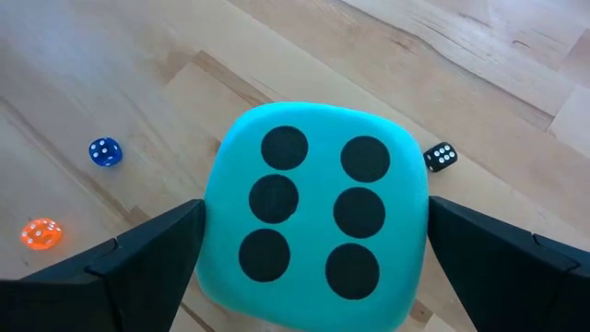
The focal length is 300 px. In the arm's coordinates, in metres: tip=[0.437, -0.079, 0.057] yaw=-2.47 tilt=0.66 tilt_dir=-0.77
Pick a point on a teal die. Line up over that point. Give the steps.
Teal die: pixel (313, 217)
Going straight down, the gripper lands at: (322, 215)
Offset right in the image ≈ -0.003 m
Offset up in the image ≈ -0.002 m
Image right, in the arm's axes = (cos(yaw), sin(yaw)) = (cos(-2.47), sin(-2.47)) = (-0.783, -0.622)
Image up, in the arm's axes = (-sin(yaw), cos(yaw)) = (0.622, -0.783)
Move = offset right × image right + offset up × image up = -0.003 × (-0.783, -0.622) + (-0.002) × (0.622, -0.783) = (0.001, 0.003) m
New position = tip + move = (0.437, -0.079) + (0.001, 0.003) = (0.438, -0.076) m
Length of the move = √(0.001² + 0.003²) = 0.003 m
Already lined up (within 0.02 m)? 0.003 < 0.02, so yes
